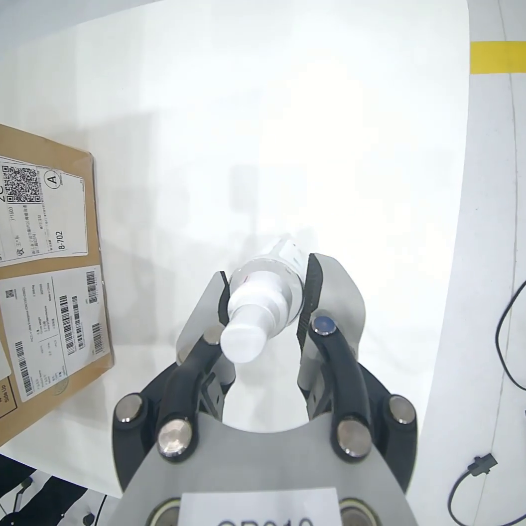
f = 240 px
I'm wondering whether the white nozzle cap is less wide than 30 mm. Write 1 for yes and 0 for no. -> 1
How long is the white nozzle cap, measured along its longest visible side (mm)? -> 20 mm
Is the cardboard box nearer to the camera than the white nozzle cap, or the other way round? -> The white nozzle cap
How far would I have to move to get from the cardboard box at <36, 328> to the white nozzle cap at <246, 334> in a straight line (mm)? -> 217 mm
